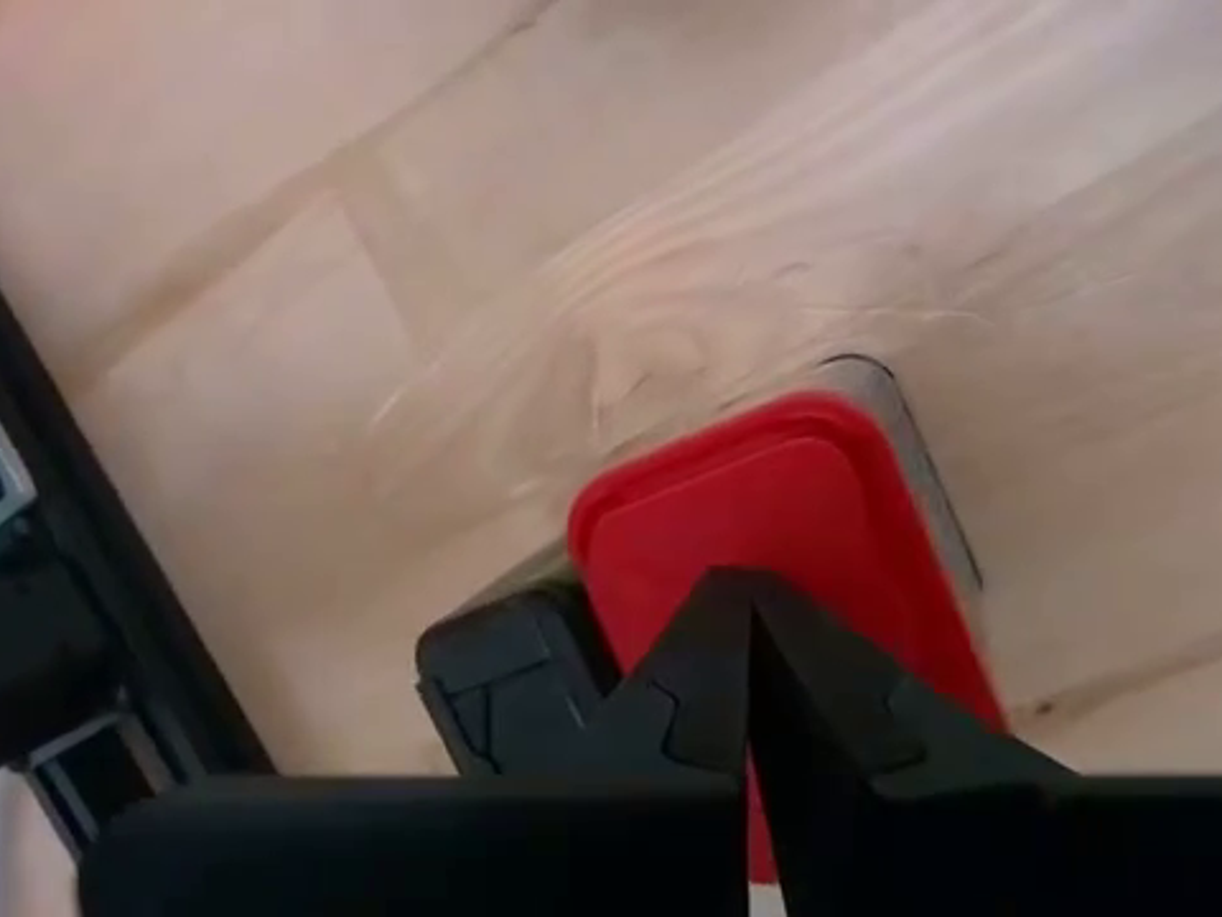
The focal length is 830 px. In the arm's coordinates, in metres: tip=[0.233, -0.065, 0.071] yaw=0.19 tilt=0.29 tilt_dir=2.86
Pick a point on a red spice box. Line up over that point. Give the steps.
Red spice box: pixel (790, 561)
Going straight down, the gripper lands at: (796, 473)
Offset right in the picture: about 0.008 m
Offset up in the picture: about 0.008 m (measured in the arm's xy plane; from this camera angle, the point appears below the landing spot)
Picture right, in the arm's axes = (cos(yaw), sin(yaw)) = (cos(0.19), sin(0.19)) = (0.982, 0.189)
Picture up, in the arm's axes = (-sin(yaw), cos(yaw)) = (-0.189, 0.982)
Move = offset right * picture right + offset up * picture up = 0.008 * (0.982, 0.189) + 0.008 * (-0.189, 0.982) = (0.006, 0.009) m
Goal = tip + move = (0.233, -0.065) + (0.006, 0.009) = (0.239, -0.056) m
Length of the move = sqrt(0.006^2 + 0.009^2) = 0.011 m
Lined up before moving (within 0.02 m)? 0.011 < 0.02, so yes
